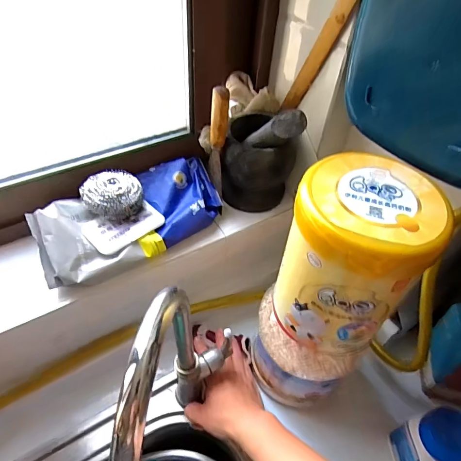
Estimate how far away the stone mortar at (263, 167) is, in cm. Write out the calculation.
Endpoints: (282, 111), (251, 212)
Actual span ≈ 16.1 cm
Apparent span = √((282 - 251)² + (212 - 111)²) = 106 px
Focal length ≈ 360 px
Distance from the camera = focal length · actual span / apparent span = 360 · 16.1 / 106 = 54.7 cm
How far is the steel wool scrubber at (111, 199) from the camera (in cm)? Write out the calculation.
Endpoints: (79, 193), (143, 193)
Actual span ≈ 8.7 cm
Apparent span = 143 - 79 = 64 px
Distance from the camera = focal length · actual span / apparent span = 360 · 8.7 / 64 = 48.9 cm
